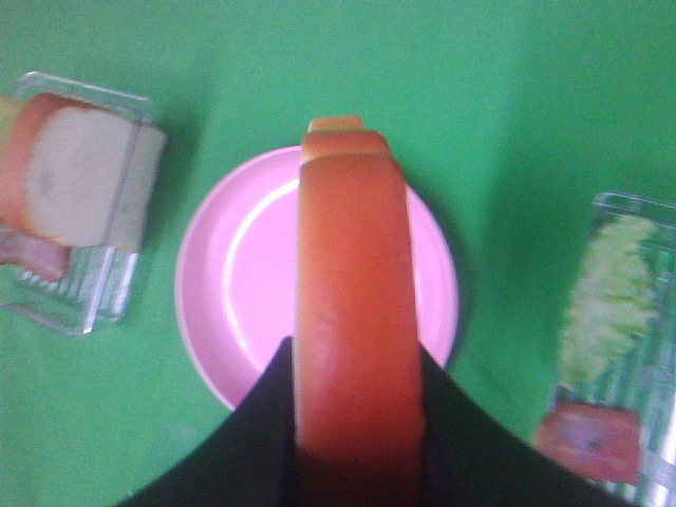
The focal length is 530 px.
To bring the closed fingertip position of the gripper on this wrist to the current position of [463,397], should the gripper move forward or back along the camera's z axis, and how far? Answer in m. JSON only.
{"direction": "back", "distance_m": 0.030}

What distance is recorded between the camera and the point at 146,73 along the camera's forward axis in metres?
0.465

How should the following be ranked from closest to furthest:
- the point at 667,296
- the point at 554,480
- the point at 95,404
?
the point at 554,480 < the point at 667,296 < the point at 95,404

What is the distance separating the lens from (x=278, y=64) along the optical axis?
0.431m

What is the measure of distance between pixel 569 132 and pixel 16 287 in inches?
18.71

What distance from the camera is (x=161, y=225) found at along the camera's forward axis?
44.4 centimetres

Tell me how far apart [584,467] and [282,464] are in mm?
324

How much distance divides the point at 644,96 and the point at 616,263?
0.381ft

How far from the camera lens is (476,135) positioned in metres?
0.382

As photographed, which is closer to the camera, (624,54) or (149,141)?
(624,54)

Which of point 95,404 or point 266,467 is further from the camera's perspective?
point 95,404

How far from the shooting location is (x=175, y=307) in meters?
0.433

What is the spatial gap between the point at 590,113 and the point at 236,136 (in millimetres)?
265

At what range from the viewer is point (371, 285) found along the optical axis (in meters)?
0.078

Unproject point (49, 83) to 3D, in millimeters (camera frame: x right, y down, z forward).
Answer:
(-264, -138, 489)

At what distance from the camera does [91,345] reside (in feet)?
1.478

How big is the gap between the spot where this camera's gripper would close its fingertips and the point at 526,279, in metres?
0.275

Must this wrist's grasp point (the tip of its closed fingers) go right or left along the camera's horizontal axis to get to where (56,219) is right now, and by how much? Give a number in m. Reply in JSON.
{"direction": "left", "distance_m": 0.184}

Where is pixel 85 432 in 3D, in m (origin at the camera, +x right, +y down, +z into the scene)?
(-0.211, 0.164, 0.444)

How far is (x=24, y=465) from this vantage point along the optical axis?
45.8cm

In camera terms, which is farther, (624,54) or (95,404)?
(95,404)

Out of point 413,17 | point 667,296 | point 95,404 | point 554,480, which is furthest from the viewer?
point 95,404

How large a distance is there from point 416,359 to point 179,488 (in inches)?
1.44

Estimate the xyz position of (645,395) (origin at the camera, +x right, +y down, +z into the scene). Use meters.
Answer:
(0.193, 0.101, 0.335)

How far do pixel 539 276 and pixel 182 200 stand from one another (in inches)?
11.19

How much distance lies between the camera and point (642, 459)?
330mm

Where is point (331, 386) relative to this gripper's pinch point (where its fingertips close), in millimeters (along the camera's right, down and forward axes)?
(-1, -10, -45)
